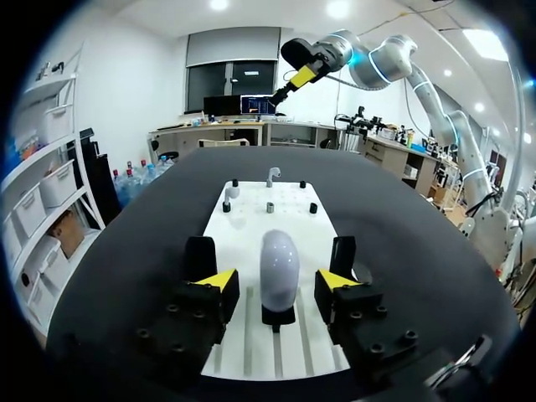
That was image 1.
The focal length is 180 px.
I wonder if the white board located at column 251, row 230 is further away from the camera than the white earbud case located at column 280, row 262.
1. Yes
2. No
1. Yes

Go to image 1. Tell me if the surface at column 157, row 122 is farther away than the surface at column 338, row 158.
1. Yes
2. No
1. Yes

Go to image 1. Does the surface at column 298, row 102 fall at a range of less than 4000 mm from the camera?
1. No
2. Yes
2. Yes

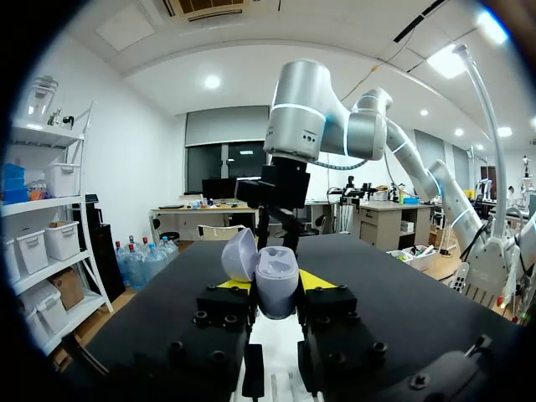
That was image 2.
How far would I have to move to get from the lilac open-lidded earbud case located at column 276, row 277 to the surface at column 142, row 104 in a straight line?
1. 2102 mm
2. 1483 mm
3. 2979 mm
3. 2979 mm

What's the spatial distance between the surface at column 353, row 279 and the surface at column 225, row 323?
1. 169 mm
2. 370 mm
2. 370 mm

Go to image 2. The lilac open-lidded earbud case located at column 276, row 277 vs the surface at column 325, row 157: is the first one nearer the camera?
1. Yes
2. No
1. Yes

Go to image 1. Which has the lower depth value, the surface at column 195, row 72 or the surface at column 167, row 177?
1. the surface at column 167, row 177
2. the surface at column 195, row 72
1. the surface at column 167, row 177

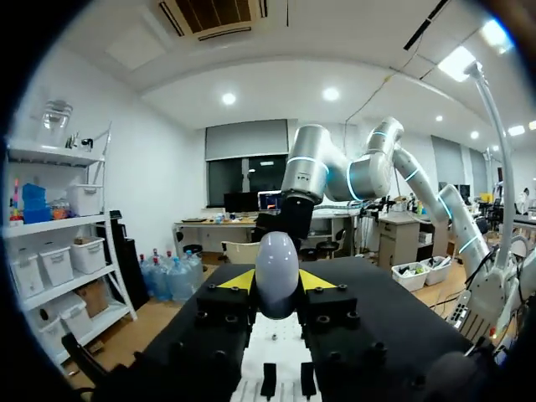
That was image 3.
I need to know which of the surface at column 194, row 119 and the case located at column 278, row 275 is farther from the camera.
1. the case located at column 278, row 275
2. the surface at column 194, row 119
2. the surface at column 194, row 119

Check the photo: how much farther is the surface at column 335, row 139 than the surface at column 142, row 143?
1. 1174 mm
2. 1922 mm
1. 1174 mm

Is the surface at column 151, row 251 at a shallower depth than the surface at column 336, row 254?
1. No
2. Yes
2. Yes

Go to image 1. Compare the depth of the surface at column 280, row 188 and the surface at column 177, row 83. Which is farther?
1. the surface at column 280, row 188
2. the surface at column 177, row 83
2. the surface at column 177, row 83

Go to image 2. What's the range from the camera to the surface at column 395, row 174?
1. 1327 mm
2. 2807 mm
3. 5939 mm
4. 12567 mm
2. 2807 mm

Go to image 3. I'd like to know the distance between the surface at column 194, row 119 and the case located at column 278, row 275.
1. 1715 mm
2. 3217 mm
2. 3217 mm

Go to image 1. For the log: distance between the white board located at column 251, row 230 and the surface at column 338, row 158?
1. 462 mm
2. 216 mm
1. 462 mm

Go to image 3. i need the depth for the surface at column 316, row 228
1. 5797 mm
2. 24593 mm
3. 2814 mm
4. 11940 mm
3. 2814 mm

